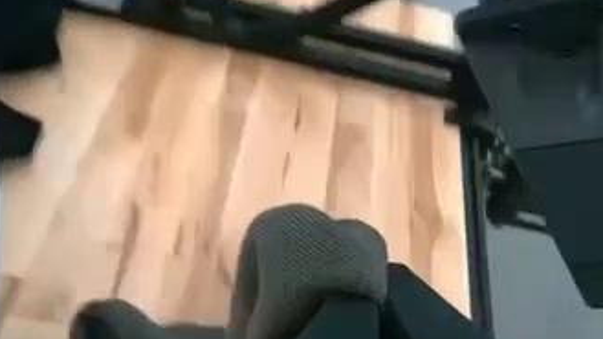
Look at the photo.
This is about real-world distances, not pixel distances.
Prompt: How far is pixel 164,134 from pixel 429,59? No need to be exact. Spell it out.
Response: Thirty-three centimetres

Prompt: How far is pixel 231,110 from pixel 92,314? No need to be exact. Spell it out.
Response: Twenty-nine centimetres

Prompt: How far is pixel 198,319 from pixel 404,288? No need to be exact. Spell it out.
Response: Forty centimetres

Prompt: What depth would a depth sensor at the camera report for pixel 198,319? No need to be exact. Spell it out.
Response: Forty-six centimetres

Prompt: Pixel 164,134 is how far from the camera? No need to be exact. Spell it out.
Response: Fifty-eight centimetres

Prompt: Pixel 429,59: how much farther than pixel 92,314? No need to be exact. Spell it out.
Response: Thirty-three centimetres

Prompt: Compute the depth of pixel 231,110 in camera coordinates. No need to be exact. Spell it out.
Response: Sixty-two centimetres

